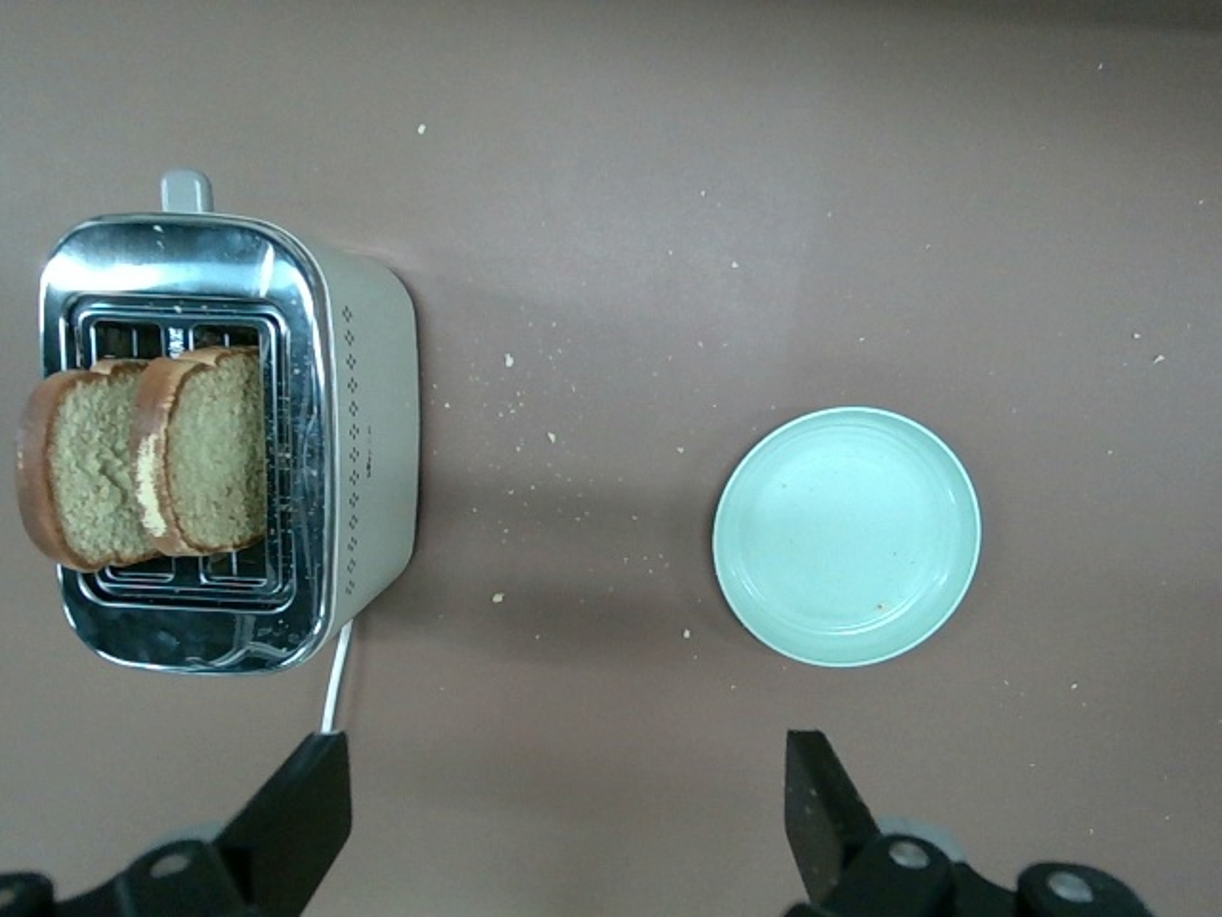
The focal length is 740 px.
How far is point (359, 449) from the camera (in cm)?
42.9
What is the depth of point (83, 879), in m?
0.63
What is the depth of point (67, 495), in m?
0.35
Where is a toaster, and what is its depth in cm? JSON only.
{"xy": [172, 281], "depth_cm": 37.4}
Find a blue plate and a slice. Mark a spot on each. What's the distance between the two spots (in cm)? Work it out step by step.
Blue plate: at (846, 530), depth ≈ 56.8 cm
Slice: at (73, 453), depth ≈ 35.3 cm
Gap across the image ≈ 44.2 cm
Depth gap = 56.8 - 35.3 = 21.5 cm
Total distance = sqrt(gap across the image^2 + depth gap^2) = sqrt(44.2^2 + 21.5^2) = 49.2 cm
